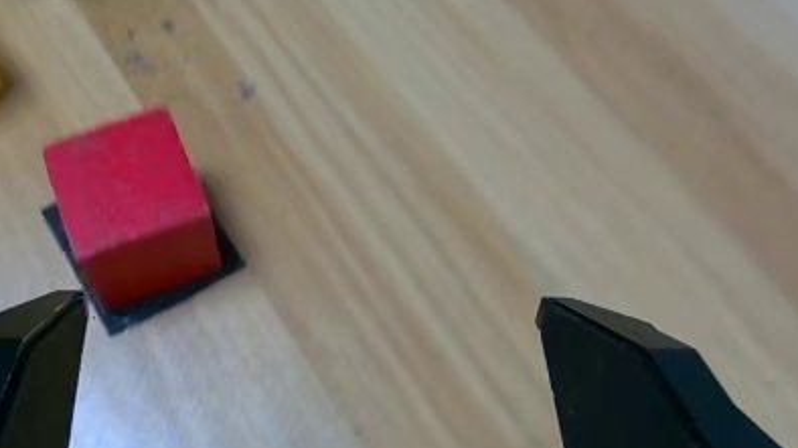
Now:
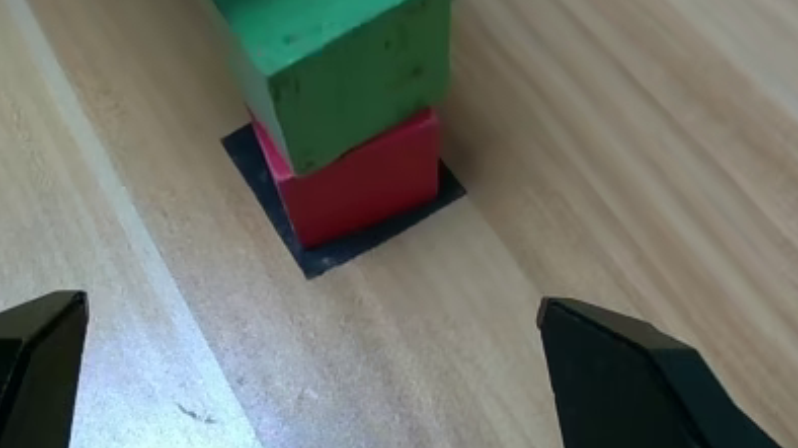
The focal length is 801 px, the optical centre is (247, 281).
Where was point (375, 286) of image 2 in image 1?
[167, 344]
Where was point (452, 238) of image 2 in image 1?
[233, 304]
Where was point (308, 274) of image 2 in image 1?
[111, 333]
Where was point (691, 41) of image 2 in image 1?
[432, 147]
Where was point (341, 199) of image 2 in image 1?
[136, 271]
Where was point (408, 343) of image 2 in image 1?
[191, 393]
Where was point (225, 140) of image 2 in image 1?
[45, 212]
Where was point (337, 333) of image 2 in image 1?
[132, 384]
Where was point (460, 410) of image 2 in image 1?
out of view
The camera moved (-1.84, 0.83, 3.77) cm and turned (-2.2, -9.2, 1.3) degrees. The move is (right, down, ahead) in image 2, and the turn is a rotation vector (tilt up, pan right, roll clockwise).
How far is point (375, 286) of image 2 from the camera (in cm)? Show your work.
Same point in image 1: (167, 344)
Lens distortion: small
With the camera's turn undone = (167, 344) rotated by (2.2, 9.2, -1.3) degrees = (297, 313)
Shift in x = 297 - 375 = -78 px
Pixels from centre = 297 - 247 = 50 px
Depth = (focal length × move right - pixels from centre × move ahead) / shift = (801 × (-1.84) - 50 × 3.77) / (-78) = (-1473.84 - 188.5) / (-78) = -1662.34 / (-78) = 21.3 cm
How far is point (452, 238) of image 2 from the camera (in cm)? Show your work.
Same point in image 1: (233, 304)
Lens distortion: small
With the camera's turn undone = (233, 304) rotated by (2.2, 9.2, -1.3) degrees = (363, 272)
Shift in x = 363 - 452 = -89 px
Pixels from centre = 363 - 247 = 116 px
Depth = (focal length × move right - pixels from centre × move ahead) / shift = (801 × (-1.84) - 116 × 3.77) / (-89) = (-1473.84 - 437.32) / (-89) = -1911.16 / (-89) = 21.5 cm
